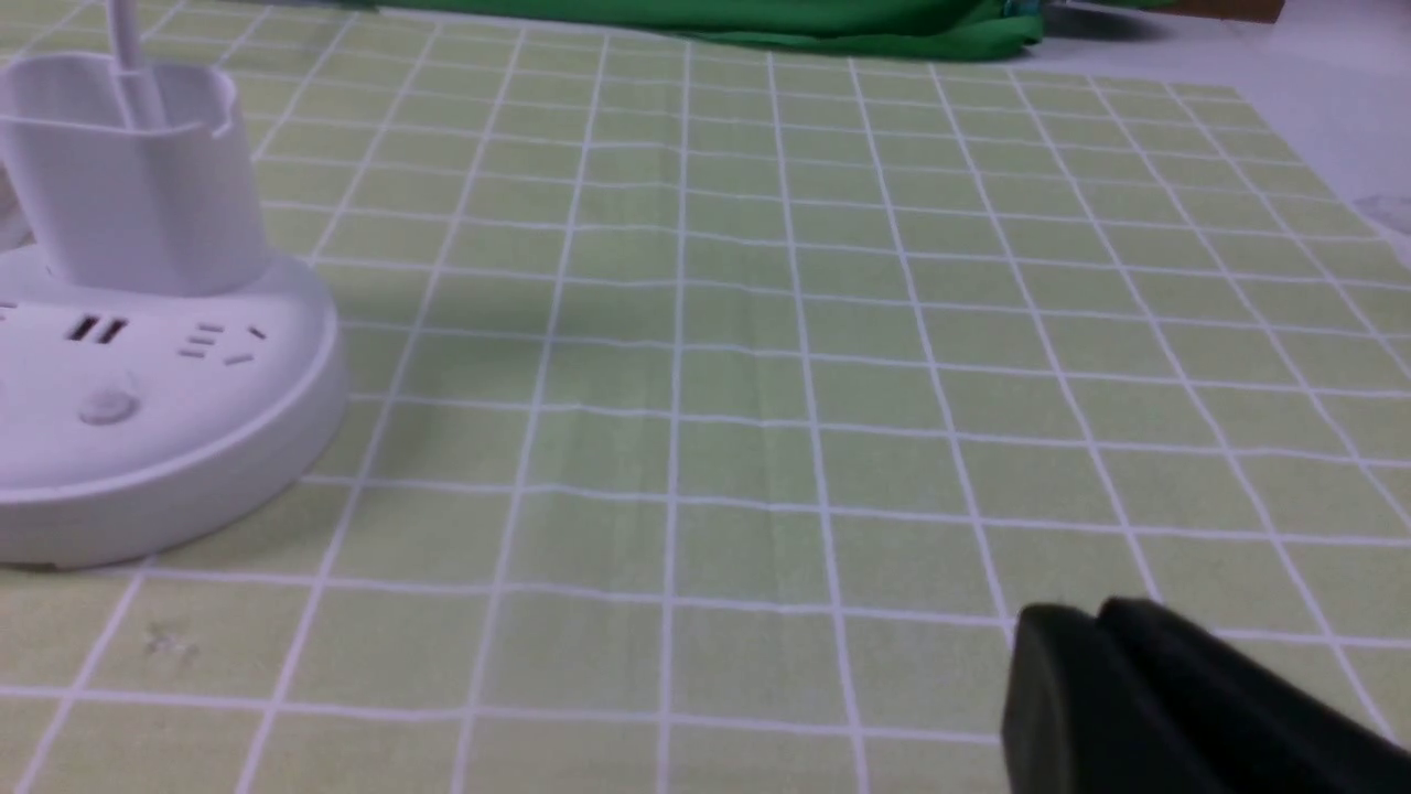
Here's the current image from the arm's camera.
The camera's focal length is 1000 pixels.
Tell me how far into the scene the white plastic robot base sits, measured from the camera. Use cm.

27 cm

